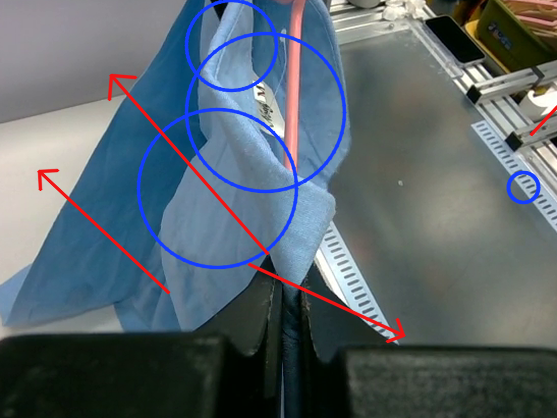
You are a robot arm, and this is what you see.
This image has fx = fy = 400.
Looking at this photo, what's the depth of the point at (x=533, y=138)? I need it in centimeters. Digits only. 70.7
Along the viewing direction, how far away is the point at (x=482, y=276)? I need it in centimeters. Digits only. 59.1
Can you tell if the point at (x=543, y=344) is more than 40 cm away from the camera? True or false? true
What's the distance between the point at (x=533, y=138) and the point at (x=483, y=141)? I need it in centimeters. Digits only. 8.4
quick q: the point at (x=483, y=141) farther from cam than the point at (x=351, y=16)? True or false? false
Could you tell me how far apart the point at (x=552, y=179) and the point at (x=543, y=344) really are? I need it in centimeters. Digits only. 30.2
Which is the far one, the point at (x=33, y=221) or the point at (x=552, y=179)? point at (x=552, y=179)
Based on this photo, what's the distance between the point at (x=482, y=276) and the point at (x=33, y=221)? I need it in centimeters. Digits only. 67.6
